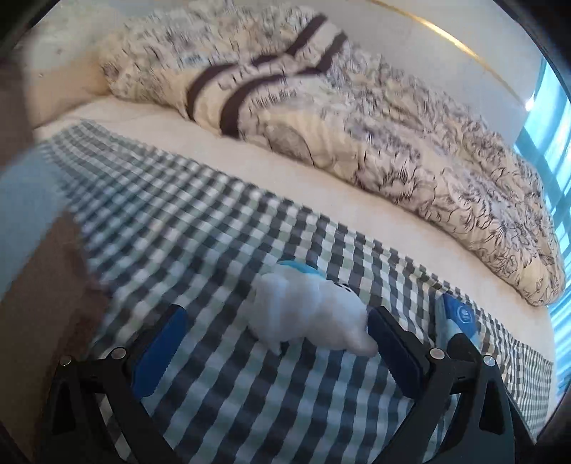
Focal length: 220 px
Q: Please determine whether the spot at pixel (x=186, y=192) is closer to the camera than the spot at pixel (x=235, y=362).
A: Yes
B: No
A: B
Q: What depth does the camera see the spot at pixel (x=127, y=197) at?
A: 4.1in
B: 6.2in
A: B
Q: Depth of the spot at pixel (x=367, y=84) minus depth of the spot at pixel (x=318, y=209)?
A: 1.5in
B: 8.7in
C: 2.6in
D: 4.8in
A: B
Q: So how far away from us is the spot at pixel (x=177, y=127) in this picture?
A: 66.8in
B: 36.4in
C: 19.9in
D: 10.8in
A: D
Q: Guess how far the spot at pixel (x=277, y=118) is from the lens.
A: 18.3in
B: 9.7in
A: B
